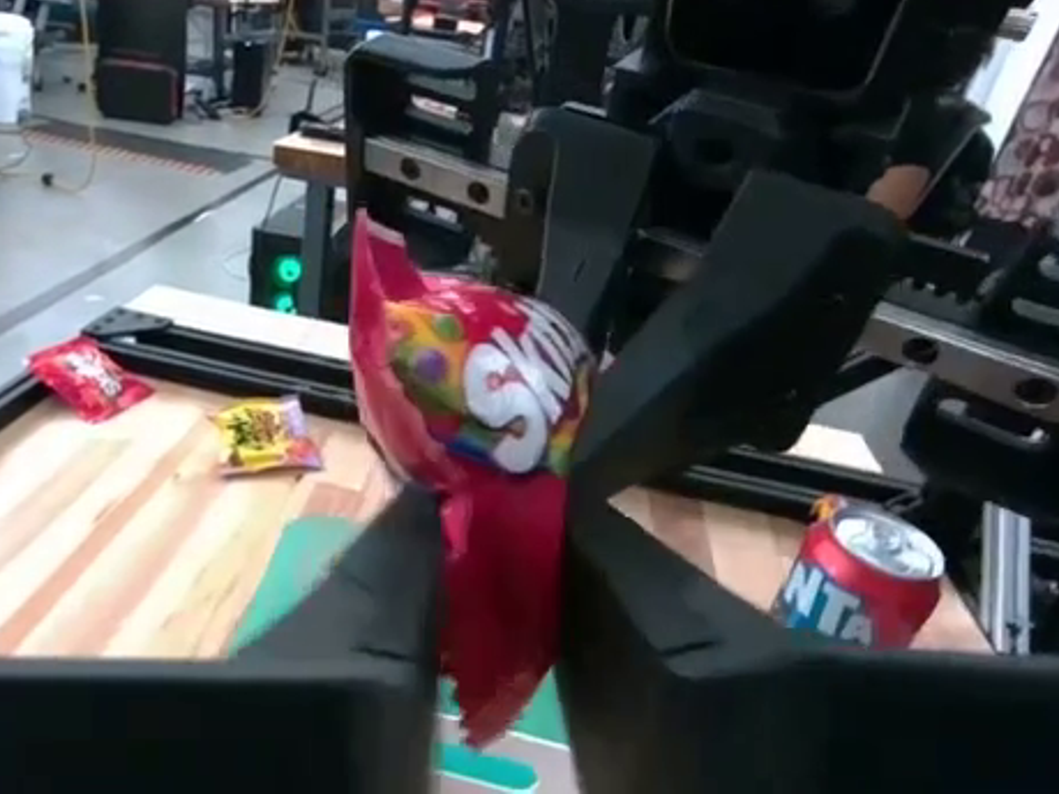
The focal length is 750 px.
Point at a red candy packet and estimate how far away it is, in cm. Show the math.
Position in the image: (70, 365)
Endpoints: (67, 401), (108, 358)
Span in the image = √((108 − 67)² + (401 − 358)²) = 59 px
Real span ≈ 5.0 cm
Distance = focal length × real span ÷ span in the image = 750 × 5.0 ÷ 59 = 63.6 cm
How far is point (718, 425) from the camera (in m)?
0.146
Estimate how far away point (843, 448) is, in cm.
71.2
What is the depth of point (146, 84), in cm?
510.8
